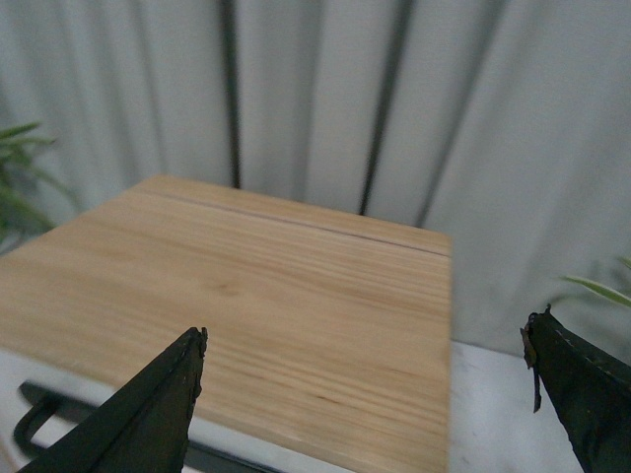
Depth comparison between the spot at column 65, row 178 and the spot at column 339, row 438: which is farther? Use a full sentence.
Comparing how far the spot at column 65, row 178 and the spot at column 339, row 438 are from the camera, the farther is the spot at column 65, row 178.
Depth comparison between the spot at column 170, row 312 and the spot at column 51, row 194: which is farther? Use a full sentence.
Comparing how far the spot at column 170, row 312 and the spot at column 51, row 194 are from the camera, the farther is the spot at column 51, row 194.
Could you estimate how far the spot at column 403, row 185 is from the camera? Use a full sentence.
The spot at column 403, row 185 has a depth from the camera of 43.6 cm.
